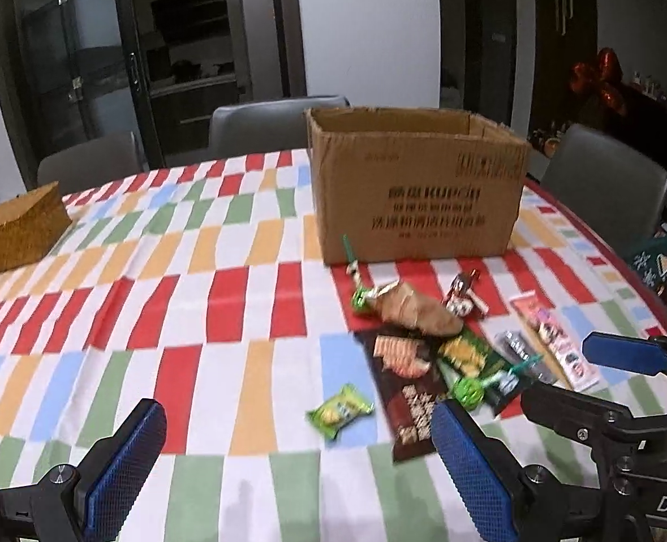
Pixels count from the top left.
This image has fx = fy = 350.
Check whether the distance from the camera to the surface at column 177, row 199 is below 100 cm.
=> Yes.
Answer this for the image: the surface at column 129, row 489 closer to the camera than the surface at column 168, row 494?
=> Yes.
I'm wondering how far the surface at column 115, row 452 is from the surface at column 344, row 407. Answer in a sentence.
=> From the surface at column 344, row 407 to the surface at column 115, row 452 it is 18.7 cm.
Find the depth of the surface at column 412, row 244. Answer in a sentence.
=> The distance between the lens and the surface at column 412, row 244 is 38.4 cm.
